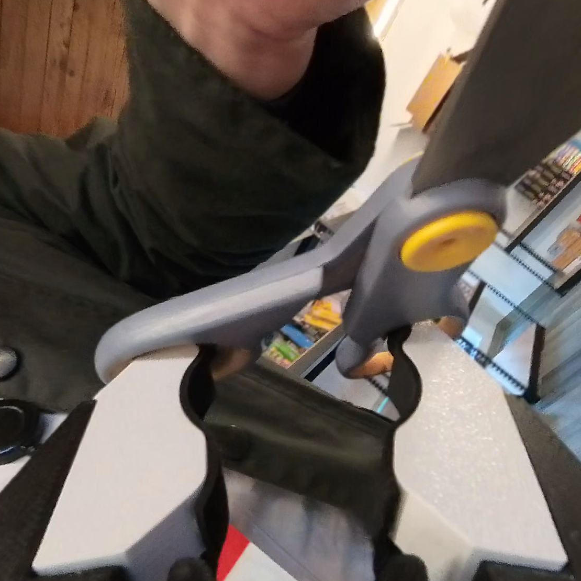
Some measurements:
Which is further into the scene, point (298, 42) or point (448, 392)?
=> Point (298, 42), I'd say.
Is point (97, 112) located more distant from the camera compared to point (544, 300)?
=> no
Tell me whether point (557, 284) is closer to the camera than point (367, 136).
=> no
